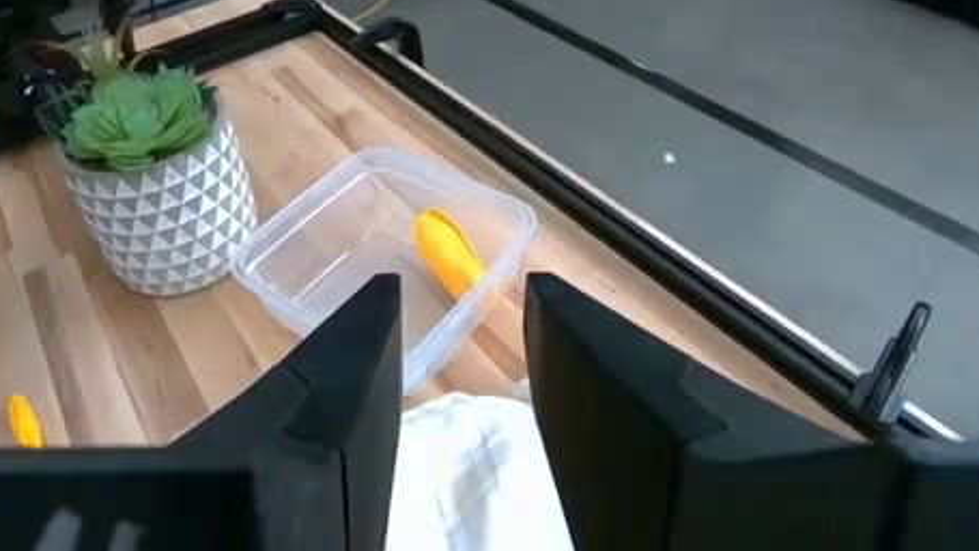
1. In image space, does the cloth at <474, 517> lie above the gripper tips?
no
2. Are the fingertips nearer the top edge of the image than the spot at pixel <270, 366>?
yes
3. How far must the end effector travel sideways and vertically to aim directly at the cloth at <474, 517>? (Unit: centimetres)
right 2.6 and down 24.1
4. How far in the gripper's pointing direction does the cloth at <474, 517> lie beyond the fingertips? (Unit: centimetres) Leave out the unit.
18.7
